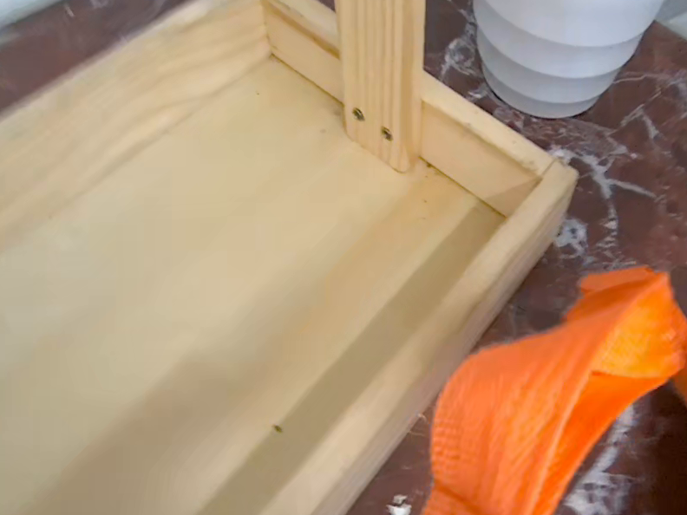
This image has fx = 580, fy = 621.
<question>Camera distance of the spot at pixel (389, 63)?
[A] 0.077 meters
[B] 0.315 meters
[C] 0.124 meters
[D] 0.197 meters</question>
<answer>B</answer>
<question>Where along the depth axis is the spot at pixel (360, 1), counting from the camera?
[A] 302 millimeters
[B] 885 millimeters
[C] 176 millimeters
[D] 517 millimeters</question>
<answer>A</answer>
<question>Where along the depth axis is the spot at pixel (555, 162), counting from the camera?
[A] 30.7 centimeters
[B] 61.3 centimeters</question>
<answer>A</answer>
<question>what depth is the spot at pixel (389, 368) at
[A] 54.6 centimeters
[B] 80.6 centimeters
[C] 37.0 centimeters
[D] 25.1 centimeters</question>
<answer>D</answer>
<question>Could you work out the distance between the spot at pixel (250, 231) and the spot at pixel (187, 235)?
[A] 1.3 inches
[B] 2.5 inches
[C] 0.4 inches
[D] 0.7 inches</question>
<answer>A</answer>
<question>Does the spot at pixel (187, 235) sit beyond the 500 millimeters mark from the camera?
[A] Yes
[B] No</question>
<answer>B</answer>
